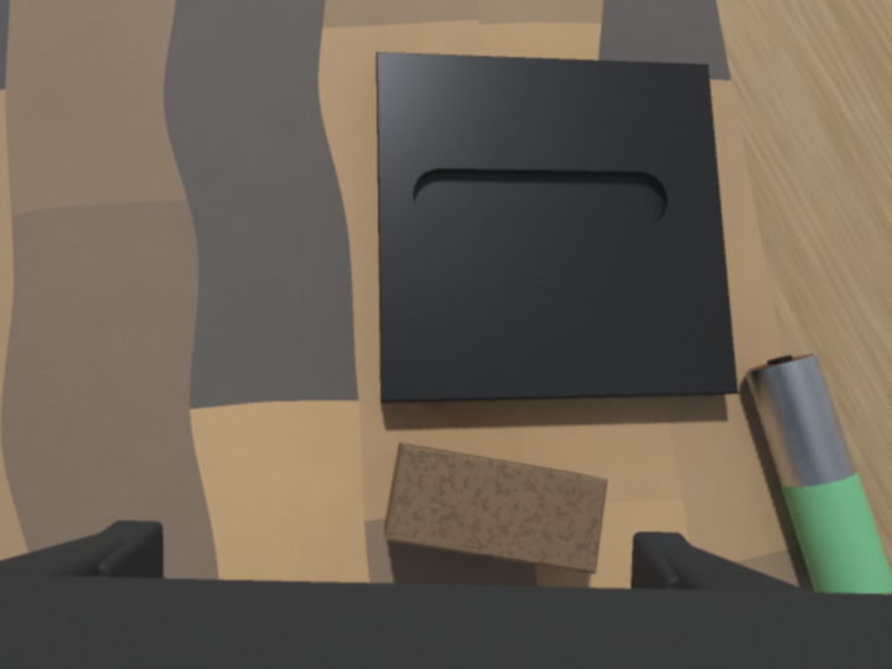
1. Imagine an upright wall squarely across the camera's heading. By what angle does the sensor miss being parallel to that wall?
About 80°.
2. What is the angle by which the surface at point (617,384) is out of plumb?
About 90°.
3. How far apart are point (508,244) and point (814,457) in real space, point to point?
About 0.109 meters.
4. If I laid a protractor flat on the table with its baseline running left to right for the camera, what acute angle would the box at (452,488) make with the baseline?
About 10°.
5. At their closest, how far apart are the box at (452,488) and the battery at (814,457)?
About 0.058 meters.
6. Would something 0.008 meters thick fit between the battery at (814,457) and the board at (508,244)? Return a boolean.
False
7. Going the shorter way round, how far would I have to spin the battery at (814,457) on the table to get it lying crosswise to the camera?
About 75°.
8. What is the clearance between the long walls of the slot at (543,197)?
About 0.018 meters.
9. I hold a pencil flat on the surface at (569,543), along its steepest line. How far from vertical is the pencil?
About 90°.
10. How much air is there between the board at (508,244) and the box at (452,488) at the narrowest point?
About 0.012 meters.
